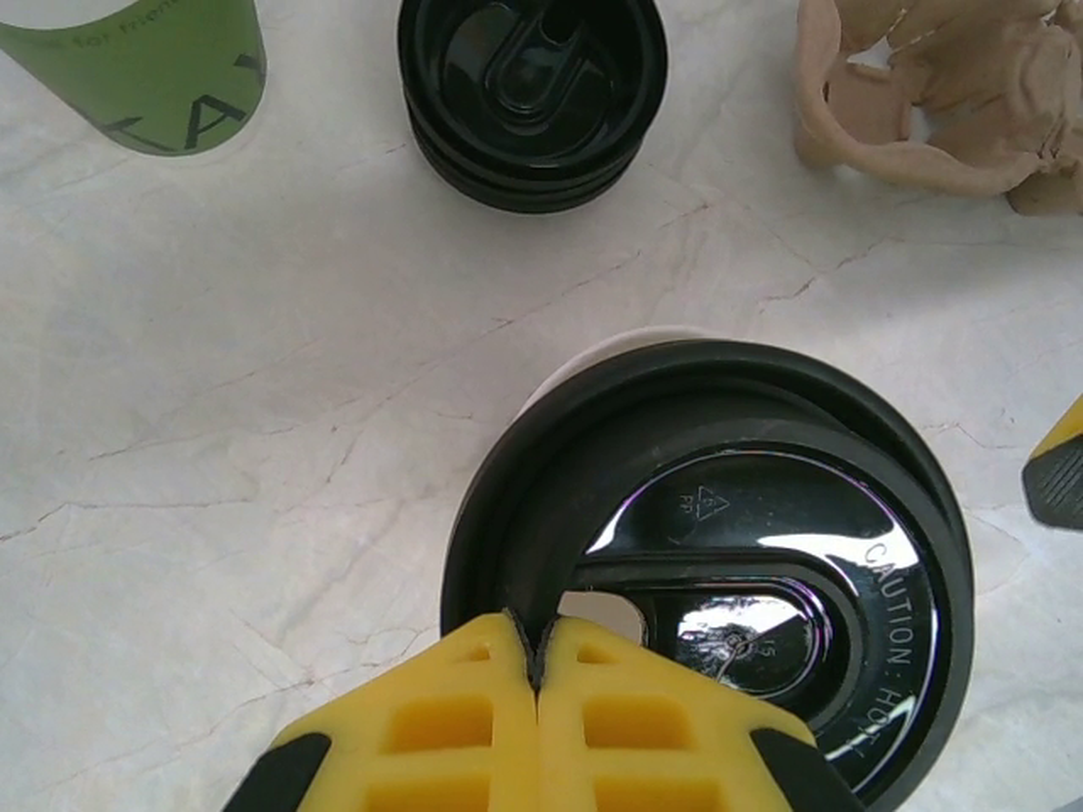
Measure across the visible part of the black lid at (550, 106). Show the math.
True span ≈ 8.3 cm
Opposite edges: (408, 106), (659, 106)
Span in pixels = 659 - 408 = 251 px
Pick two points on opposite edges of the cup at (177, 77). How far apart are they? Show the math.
True span ≈ 7.0 cm
Opposite edges: (38, 77), (264, 77)
Span in pixels = 264 - 38 = 226 px
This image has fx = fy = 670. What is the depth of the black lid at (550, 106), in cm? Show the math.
Depth = focal length × true span / span in pixels = 670 × 8.3 / 251 = 22.2 cm
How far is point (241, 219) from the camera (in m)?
0.244
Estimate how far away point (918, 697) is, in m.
0.106
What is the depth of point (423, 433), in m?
0.246
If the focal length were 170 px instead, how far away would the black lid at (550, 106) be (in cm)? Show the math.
Depth = focal length × true span / span in pixels = 170 × 8.3 / 251 = 5.6 cm
